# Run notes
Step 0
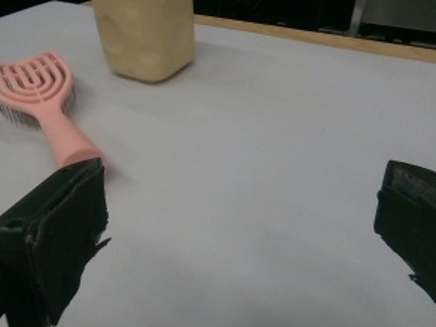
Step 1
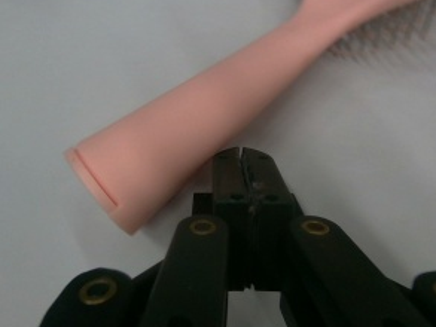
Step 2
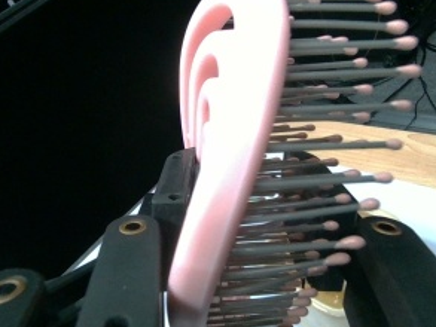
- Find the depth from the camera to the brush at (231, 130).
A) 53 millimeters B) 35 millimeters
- A)
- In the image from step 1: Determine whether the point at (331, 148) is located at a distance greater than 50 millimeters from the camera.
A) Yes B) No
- A)
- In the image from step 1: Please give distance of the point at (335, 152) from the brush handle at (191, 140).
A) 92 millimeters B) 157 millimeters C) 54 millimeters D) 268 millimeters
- C)
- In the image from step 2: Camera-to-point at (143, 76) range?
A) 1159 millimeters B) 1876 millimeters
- A)
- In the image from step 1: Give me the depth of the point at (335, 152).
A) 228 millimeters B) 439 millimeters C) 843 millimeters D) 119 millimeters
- D)
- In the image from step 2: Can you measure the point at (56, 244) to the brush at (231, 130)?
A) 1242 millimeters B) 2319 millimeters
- A)
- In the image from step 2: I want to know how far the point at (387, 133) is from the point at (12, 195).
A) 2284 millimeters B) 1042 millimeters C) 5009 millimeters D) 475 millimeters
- B)
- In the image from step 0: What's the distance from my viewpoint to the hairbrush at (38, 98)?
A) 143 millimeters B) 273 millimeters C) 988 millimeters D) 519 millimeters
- B)
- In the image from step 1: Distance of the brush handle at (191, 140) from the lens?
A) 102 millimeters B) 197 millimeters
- A)
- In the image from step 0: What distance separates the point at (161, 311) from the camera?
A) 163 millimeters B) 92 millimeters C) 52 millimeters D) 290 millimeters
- A)
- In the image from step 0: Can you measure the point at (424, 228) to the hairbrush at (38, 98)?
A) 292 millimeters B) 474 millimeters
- A)
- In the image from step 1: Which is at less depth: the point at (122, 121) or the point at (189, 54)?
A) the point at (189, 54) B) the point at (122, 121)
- B)
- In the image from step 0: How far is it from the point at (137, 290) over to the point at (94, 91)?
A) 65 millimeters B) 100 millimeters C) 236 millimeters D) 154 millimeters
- C)
